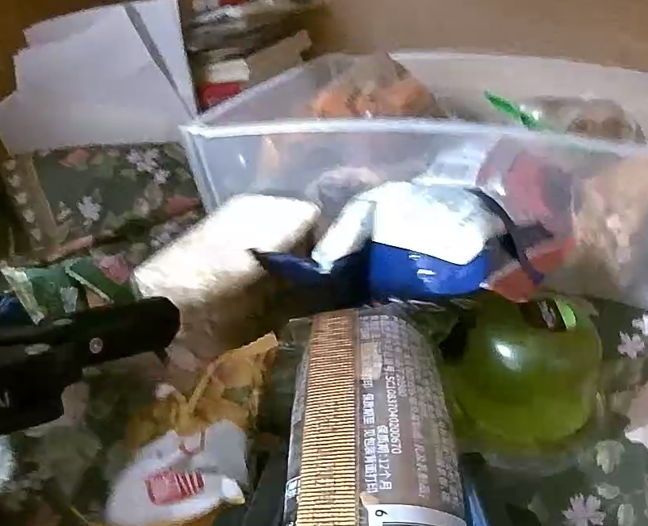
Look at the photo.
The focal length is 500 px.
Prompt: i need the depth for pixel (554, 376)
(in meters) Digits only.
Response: 0.123

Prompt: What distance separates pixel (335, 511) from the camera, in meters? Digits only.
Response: 0.084

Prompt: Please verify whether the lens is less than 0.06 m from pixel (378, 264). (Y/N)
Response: N.

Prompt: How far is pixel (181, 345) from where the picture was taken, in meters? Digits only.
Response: 0.197

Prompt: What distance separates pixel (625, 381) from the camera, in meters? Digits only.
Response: 0.150

